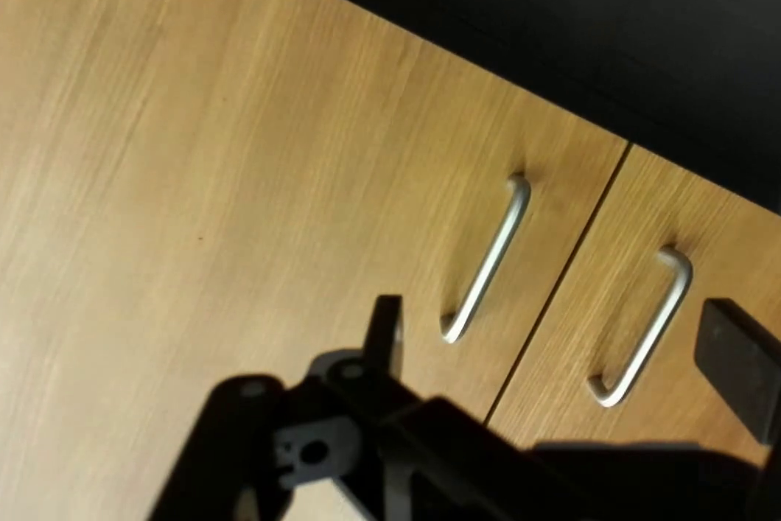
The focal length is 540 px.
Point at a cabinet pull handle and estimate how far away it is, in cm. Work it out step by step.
Location: (455, 320)
Edges: (446, 341), (524, 178)
Span in pixels = sqrt((524 - 446)^2 + (341 - 178)^2) = 181 px
Physical span ≈ 10.0 cm
Depth = focal length * physical span / span in pixels = 540 * 10.0 / 181 = 29.8 cm
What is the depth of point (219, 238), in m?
0.306
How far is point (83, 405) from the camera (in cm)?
31.8
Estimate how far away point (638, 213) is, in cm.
32.6
